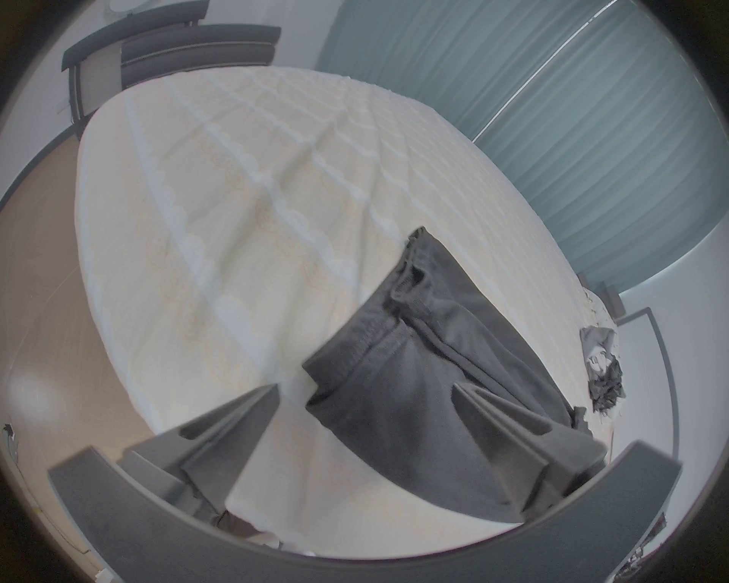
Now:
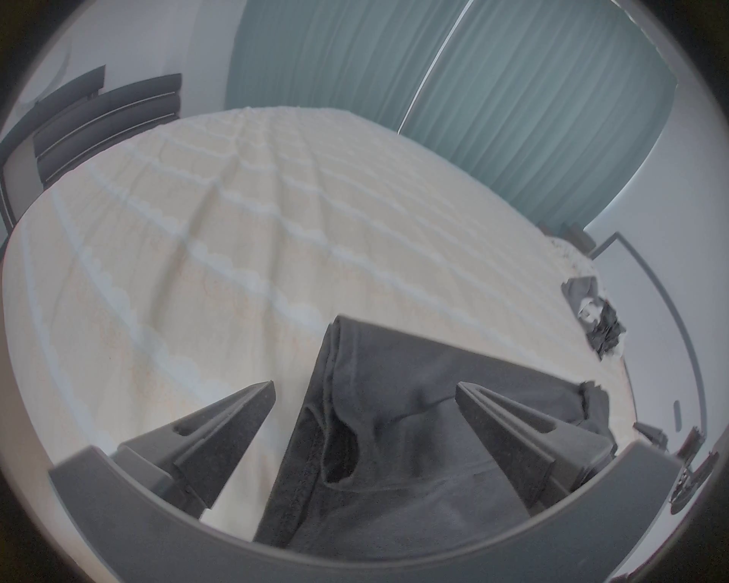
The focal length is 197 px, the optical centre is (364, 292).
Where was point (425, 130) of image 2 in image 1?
[498, 148]
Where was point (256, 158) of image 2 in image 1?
[360, 119]
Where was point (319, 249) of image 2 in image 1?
[403, 194]
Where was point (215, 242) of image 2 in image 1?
[332, 158]
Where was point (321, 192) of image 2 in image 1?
[408, 161]
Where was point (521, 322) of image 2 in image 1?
[536, 322]
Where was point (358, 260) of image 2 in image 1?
[428, 213]
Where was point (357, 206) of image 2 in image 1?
[432, 181]
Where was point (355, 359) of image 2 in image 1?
[423, 255]
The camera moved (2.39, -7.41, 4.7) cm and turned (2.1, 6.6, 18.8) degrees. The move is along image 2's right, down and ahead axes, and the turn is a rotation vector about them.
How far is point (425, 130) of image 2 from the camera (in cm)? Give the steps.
Match in image 1: (498, 148)
Lens distortion: too large to triangulate
Depth: about 108.7 cm
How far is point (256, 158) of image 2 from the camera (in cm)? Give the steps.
Match in image 1: (360, 119)
Lens distortion: too large to triangulate
Depth: about 23.3 cm
